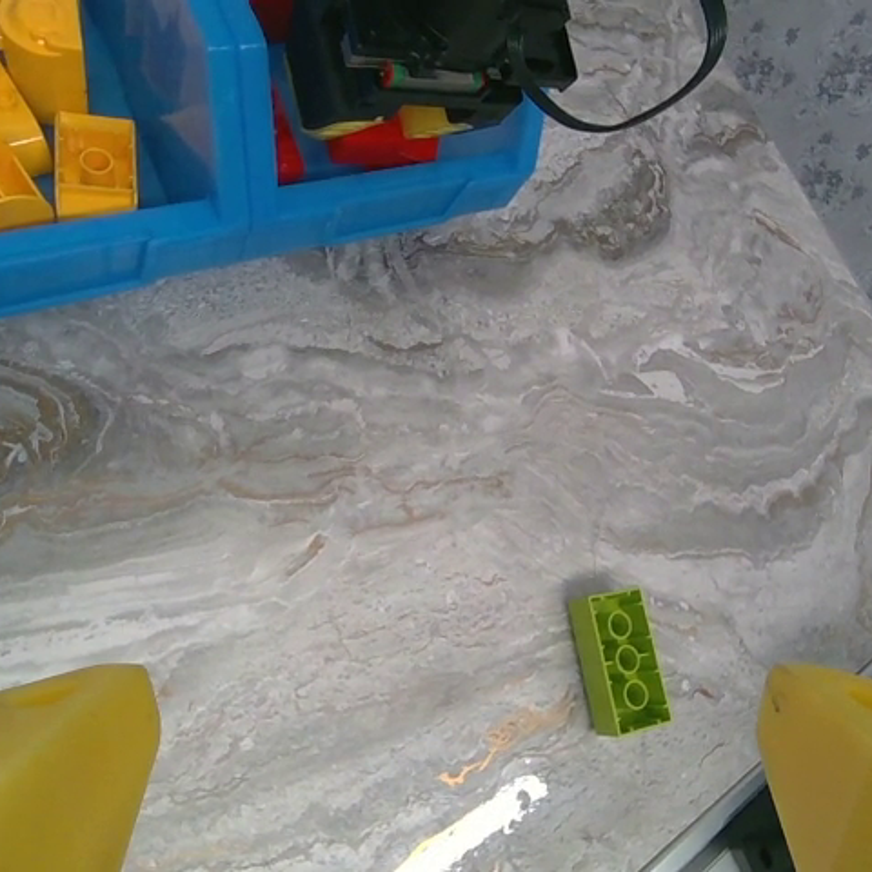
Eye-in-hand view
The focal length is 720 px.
The actual length of the lime green lego is close to 6.4 centimetres.
The width across the lime green lego works out to 3.7 centimetres.
